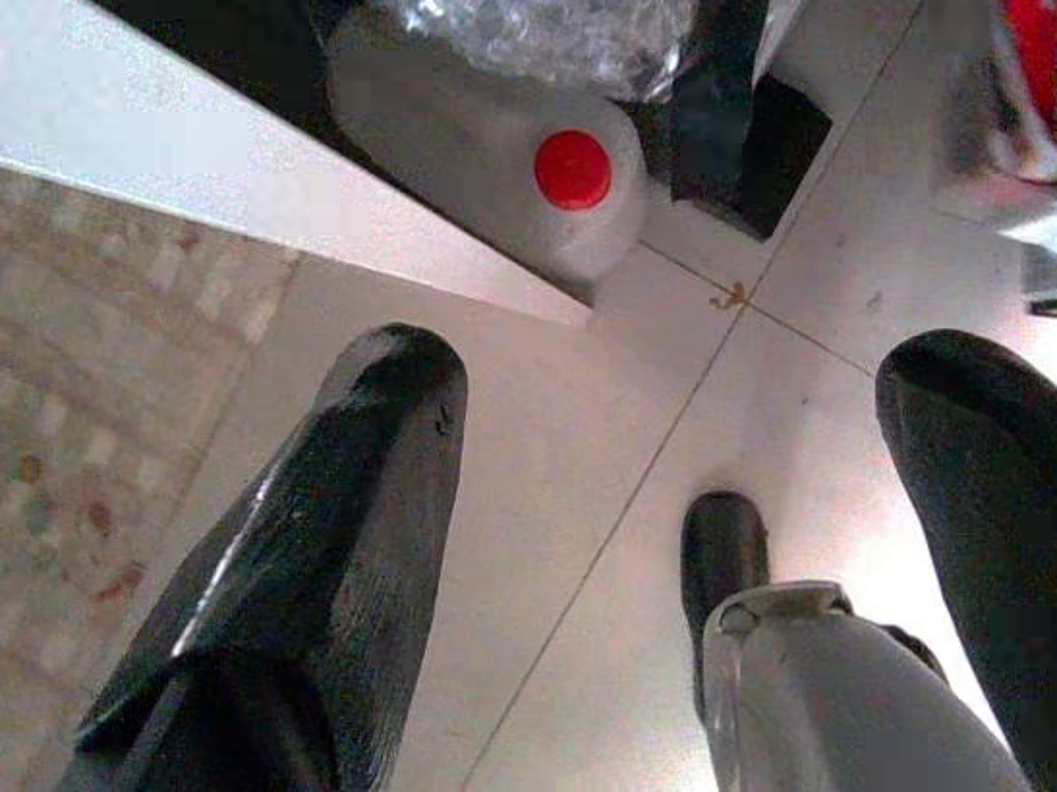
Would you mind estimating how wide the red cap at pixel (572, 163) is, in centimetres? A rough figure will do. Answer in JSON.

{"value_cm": 4}

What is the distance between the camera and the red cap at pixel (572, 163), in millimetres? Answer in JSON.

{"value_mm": 437}

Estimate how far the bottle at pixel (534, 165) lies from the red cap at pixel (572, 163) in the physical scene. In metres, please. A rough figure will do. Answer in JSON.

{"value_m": 0.02}

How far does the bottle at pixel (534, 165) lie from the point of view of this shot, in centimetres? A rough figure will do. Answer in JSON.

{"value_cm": 44}

